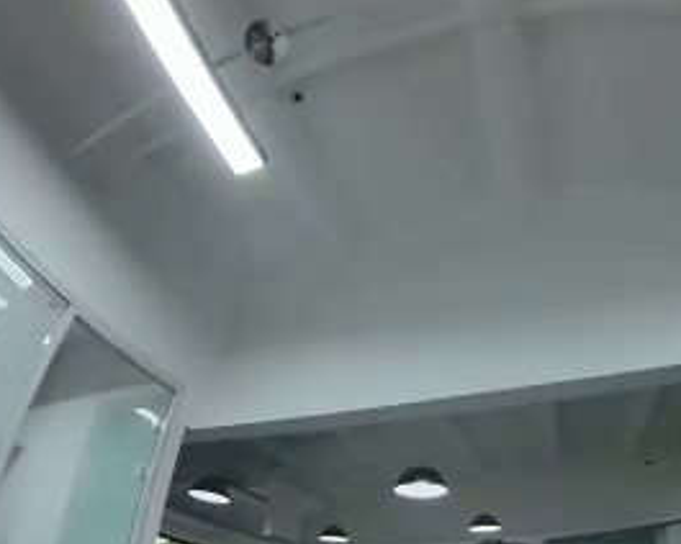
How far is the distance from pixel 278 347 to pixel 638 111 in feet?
10.326

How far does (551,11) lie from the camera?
1975 mm

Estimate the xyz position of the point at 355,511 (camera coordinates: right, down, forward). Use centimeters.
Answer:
(1.6, 453.7, 673.5)

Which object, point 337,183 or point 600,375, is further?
point 337,183

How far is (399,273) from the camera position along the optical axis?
9.805 feet

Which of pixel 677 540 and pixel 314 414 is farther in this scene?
pixel 677 540

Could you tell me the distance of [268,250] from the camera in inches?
141.90

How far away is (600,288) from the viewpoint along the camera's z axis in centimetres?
203.0

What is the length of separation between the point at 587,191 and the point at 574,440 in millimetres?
4480

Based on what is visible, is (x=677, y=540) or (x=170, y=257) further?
(x=677, y=540)

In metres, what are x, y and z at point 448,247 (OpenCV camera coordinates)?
(0.798, -0.203, 2.928)

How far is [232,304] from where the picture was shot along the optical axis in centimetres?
367.5

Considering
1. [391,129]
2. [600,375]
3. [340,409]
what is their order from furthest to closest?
1. [391,129]
2. [340,409]
3. [600,375]

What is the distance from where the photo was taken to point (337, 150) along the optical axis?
2970 millimetres

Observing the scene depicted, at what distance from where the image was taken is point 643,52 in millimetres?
1905

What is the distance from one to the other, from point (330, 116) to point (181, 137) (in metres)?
1.095

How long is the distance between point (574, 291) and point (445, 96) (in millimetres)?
1552

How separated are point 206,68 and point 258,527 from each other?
6.631m

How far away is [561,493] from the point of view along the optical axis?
17.322ft

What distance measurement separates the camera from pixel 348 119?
2.802m

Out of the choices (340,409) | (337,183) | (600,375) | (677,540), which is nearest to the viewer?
(600,375)

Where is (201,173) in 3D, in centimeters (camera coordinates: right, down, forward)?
(-107.2, -75.8, 318.4)

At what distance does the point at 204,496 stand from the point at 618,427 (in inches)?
240.59
